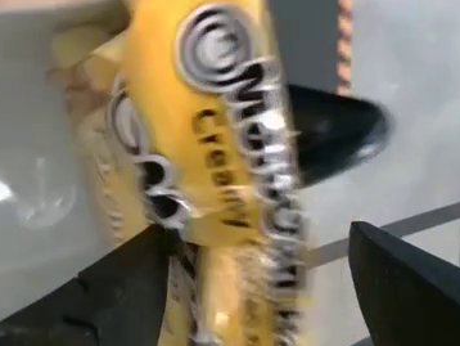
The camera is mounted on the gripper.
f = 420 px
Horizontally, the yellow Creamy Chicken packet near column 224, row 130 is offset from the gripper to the left.
